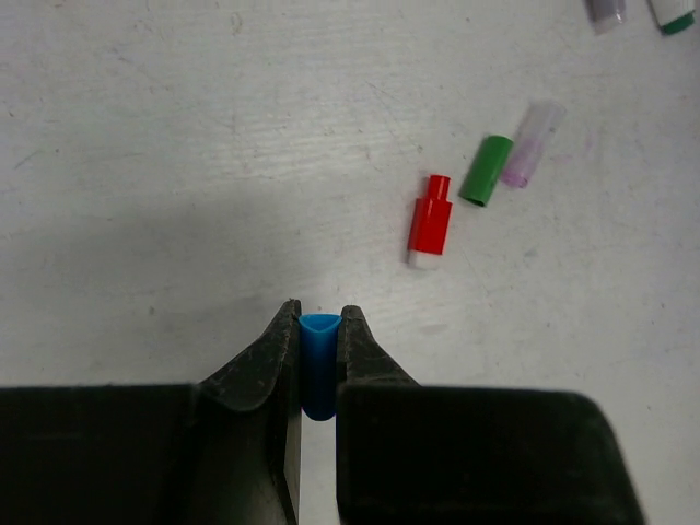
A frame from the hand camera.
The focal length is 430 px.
Operator: Judging by the image, how wide do you think the green cap near (492, 155) is? I need it in centimeters. Number only.
Robot: 1.2
Operator: Looking at this picture, how long is the green cap near (492, 155)? I need it in centimeters. Number only.
Robot: 3.1
Operator: From where this photo was taken, how far away is the green cap near (492, 155)? I need it in centimeters. Number only.
Robot: 18.8
